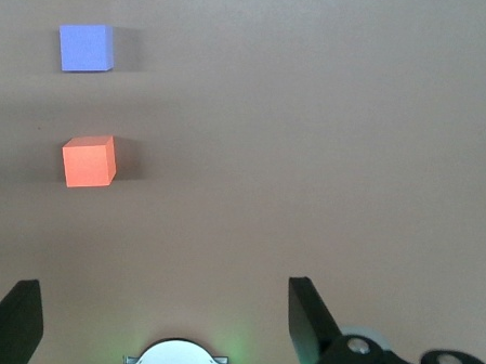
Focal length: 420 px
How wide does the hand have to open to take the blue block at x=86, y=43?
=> Somewhere near 6.9cm.
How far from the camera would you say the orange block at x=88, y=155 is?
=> I'd say 59.5cm.
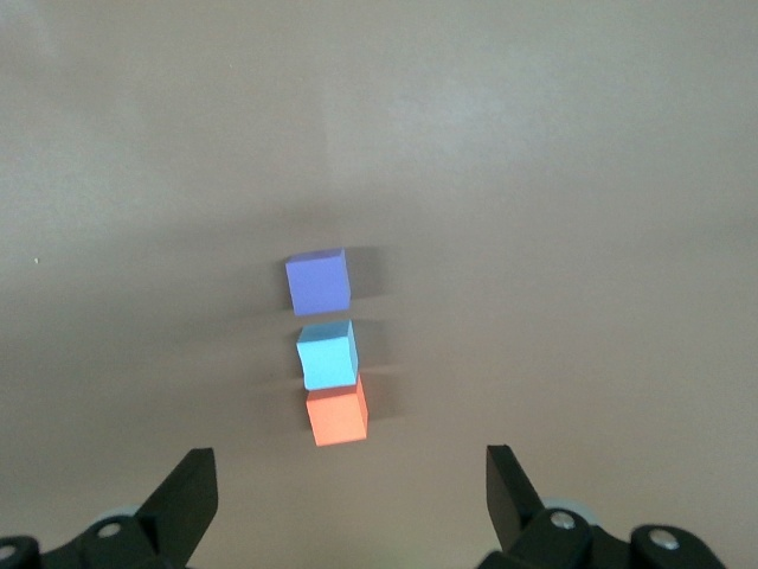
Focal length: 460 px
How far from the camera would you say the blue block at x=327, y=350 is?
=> I'd say 52.9cm.
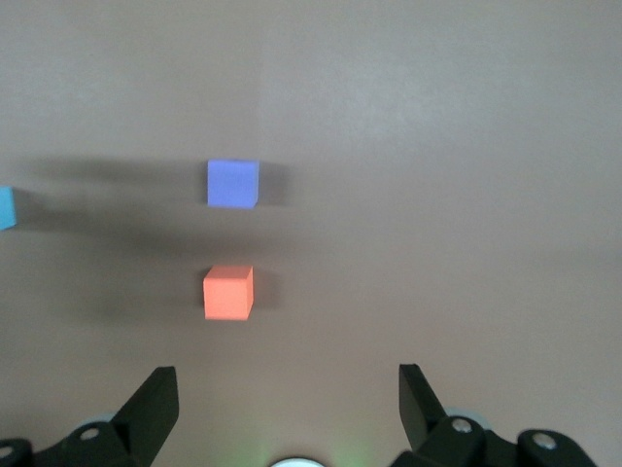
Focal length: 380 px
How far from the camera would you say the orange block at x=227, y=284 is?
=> I'd say 53.7cm.
